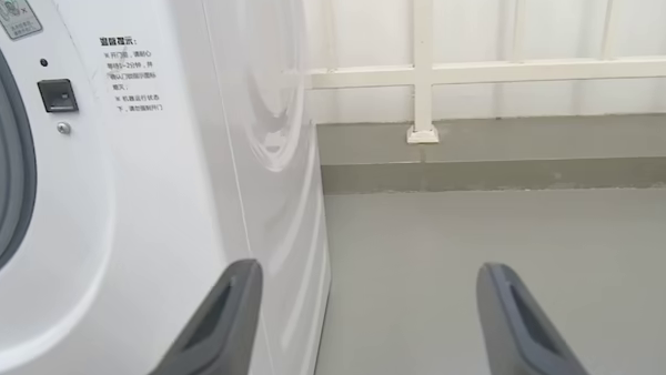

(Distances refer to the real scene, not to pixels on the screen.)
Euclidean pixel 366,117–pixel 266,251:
84 cm
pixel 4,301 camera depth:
46 cm
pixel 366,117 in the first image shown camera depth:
129 cm
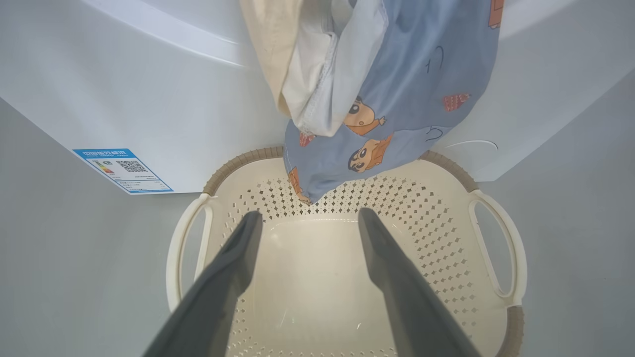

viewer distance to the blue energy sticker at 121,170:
30 cm
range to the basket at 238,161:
26 cm
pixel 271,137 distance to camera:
27 cm
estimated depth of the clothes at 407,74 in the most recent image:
16 cm
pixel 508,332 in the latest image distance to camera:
19 cm
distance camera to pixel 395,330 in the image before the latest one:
79 cm
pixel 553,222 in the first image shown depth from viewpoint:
99 cm
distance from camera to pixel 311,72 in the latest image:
14 cm
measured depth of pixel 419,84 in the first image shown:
115 cm
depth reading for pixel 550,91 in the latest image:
23 cm
